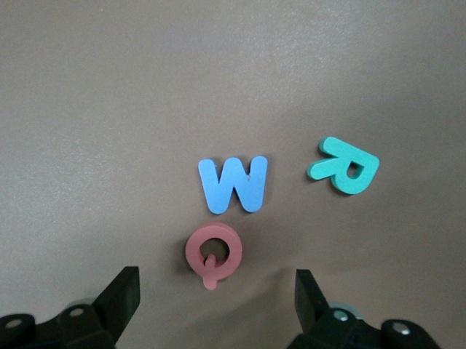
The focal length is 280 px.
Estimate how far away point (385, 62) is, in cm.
15.6
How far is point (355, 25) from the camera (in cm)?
15.4
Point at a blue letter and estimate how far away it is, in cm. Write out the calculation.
Location: (250, 185)
Endpoints: (203, 187), (264, 183)
Size in pixels = √((264 − 203)² + (187 − 183)²) = 61 px
True size ≈ 3.4 cm
Depth = focal length × true size / size in pixels = 280 × 3.4 / 61 = 15.6 cm
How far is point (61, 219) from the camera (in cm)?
16.7
